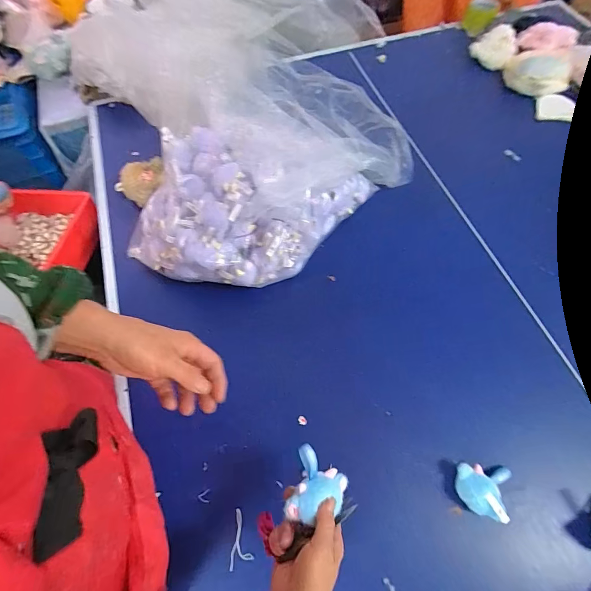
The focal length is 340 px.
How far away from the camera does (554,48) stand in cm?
82.8

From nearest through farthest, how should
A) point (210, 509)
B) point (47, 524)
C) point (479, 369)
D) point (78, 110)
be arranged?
point (47, 524)
point (210, 509)
point (479, 369)
point (78, 110)

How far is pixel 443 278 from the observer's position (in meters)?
0.686

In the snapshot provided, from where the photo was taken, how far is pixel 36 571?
15.3 centimetres

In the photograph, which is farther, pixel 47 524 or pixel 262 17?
pixel 262 17

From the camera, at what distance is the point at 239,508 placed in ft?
1.643

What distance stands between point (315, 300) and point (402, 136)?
0.360 meters

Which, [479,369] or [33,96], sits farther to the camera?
[33,96]

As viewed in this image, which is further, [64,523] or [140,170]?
[140,170]

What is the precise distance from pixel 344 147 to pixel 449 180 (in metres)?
0.420

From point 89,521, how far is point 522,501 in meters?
0.564

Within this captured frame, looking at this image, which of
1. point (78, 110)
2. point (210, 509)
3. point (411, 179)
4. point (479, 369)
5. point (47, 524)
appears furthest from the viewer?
point (78, 110)

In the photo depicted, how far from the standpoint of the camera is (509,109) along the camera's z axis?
847mm

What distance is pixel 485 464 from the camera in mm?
513

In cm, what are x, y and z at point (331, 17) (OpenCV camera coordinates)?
(10.6, -81.0, 97.8)

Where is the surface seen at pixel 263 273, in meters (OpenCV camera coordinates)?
(-0.060, -0.041, 0.626)

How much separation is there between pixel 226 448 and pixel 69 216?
753mm

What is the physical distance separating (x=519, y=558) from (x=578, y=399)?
26.0 cm

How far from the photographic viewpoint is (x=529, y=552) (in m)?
0.473

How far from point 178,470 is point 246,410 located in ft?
0.437

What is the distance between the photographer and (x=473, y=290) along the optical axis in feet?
2.200

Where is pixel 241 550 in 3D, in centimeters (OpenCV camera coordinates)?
(-7.7, 36.5, 48.0)

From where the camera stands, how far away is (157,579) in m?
0.354
